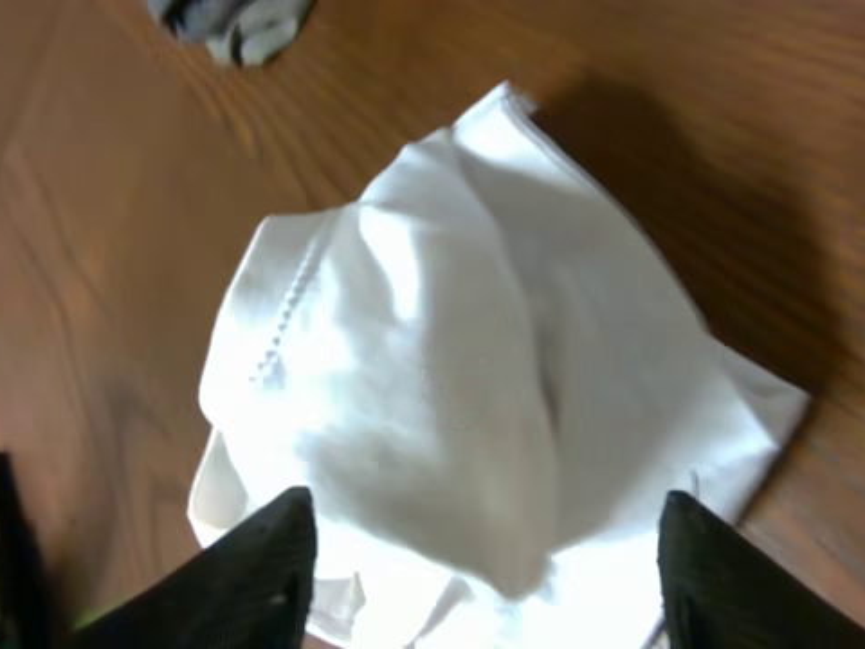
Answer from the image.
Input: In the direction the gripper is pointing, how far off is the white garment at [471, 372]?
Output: 6.5 cm forward.
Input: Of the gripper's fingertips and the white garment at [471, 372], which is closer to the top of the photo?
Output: The white garment at [471, 372].
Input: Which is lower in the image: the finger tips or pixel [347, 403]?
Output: The finger tips.
